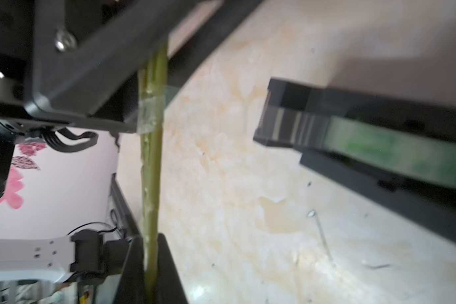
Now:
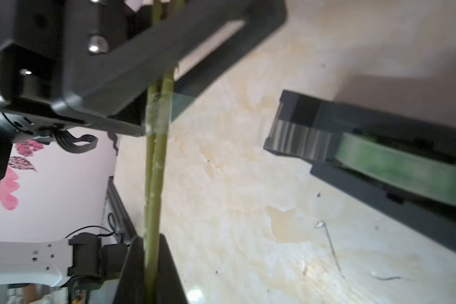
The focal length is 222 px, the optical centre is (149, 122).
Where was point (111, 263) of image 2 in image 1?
[113, 258]
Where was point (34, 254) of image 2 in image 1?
[37, 251]
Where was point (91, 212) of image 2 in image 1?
[94, 209]
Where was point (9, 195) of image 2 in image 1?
[14, 194]
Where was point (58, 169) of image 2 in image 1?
[61, 167]
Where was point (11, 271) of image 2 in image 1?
[13, 267]
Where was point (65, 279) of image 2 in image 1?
[68, 275]
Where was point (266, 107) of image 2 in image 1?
[258, 96]
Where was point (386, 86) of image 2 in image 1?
[374, 68]
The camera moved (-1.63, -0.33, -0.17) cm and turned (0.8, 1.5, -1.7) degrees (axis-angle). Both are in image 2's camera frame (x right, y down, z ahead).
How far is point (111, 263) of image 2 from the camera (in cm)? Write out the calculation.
Same point in image 1: (113, 258)
Lens distortion: small, but non-square pixels can throw off triangulation
Depth by eye: about 45.5 cm
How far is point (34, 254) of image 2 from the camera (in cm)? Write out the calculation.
Same point in image 1: (37, 251)
Lens distortion: small, but non-square pixels can throw off triangulation
Depth by eye: about 38.4 cm
